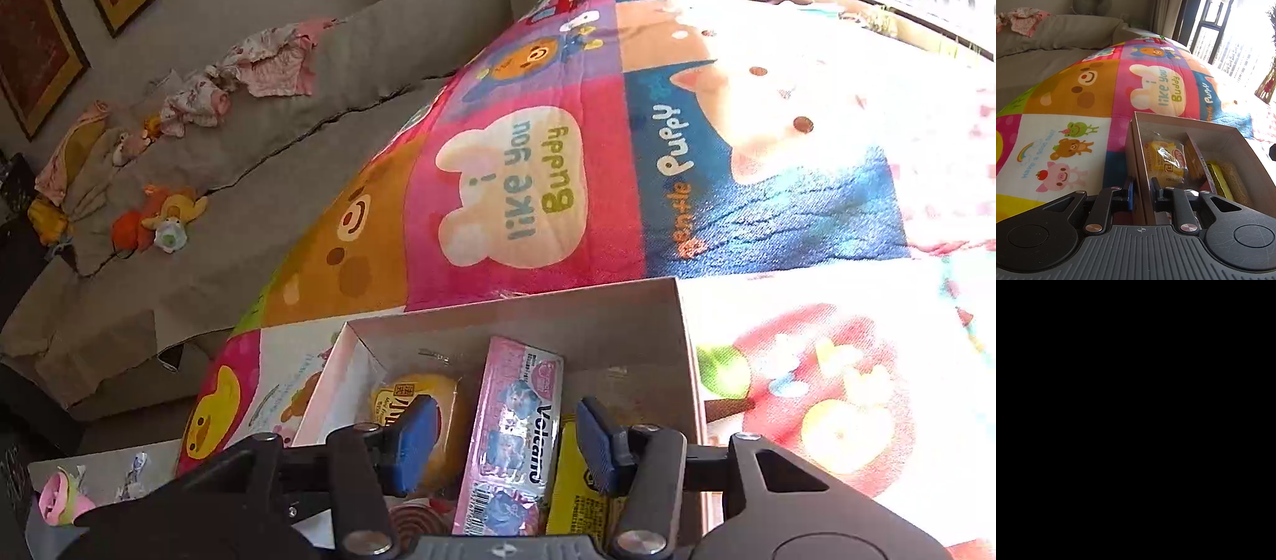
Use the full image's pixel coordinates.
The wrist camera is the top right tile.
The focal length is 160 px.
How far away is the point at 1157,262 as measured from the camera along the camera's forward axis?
41mm

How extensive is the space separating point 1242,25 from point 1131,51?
109.32 inches

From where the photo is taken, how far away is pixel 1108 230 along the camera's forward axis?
60 mm

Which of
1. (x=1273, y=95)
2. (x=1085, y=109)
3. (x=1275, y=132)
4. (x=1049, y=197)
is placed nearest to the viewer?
(x=1049, y=197)

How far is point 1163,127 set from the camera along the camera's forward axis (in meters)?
0.230

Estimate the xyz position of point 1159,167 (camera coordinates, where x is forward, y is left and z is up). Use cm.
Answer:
(19.1, -2.8, -3.3)

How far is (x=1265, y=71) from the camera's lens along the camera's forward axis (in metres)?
1.522

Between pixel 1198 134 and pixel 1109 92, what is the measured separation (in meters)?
0.197

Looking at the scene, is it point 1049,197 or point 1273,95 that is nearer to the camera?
point 1049,197

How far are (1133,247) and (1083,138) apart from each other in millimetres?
236

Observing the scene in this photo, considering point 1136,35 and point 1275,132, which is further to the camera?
point 1136,35

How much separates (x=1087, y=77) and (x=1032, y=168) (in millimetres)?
223

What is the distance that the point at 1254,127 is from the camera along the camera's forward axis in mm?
390

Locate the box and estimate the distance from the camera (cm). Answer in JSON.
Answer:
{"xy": [1183, 127], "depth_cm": 23.5}

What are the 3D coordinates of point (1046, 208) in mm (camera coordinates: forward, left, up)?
(70, 48, -36)

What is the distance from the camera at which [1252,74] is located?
71.21 inches

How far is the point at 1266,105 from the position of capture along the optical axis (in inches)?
18.44

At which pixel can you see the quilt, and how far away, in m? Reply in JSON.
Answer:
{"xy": [1075, 90], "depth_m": 0.311}

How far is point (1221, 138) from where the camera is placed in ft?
0.851
